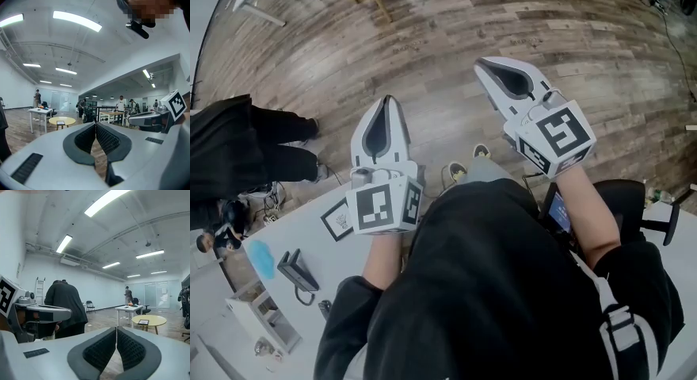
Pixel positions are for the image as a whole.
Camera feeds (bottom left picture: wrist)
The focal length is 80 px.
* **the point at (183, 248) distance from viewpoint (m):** 2.1
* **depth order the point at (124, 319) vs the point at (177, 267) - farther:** point at (177, 267)
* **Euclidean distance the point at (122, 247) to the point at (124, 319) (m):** 3.7
